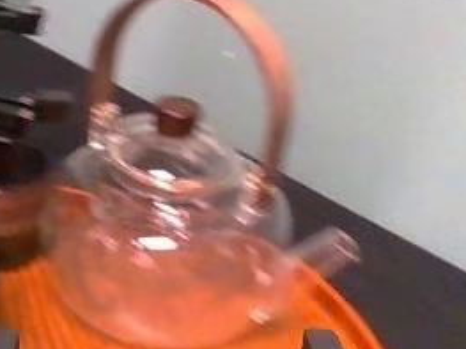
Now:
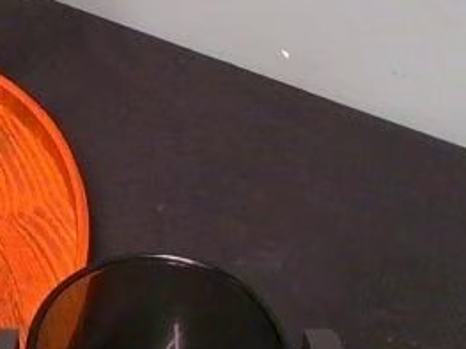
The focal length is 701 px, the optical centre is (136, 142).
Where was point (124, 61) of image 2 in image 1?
[389, 263]
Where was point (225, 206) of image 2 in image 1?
out of view
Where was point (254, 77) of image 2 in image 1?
out of view
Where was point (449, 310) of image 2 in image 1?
out of view
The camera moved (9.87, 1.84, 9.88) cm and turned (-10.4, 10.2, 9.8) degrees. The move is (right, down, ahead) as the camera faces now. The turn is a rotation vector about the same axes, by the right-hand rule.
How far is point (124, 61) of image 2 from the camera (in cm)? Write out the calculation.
In image 1: (389, 263)
Lens distortion: small
With the camera's turn undone = (389, 263) rotated by (10.4, -10.2, -9.8) degrees = (259, 100)
Disparity in x = 259 - 124 = 135 px
Pixels from centre = 259 - 136 = 123 px
Depth = (focal length × move right - pixels from centre × move ahead) / disparity = (701 × 9.87 - 123 × 9.88) / 135 = (6918.87 - 1215.24) / 135 = 5703.63 / 135 = 42.2 cm
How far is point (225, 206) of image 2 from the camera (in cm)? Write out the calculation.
In image 1: out of view, so can't triangulate
Estimated depth ≈ 30.9 cm
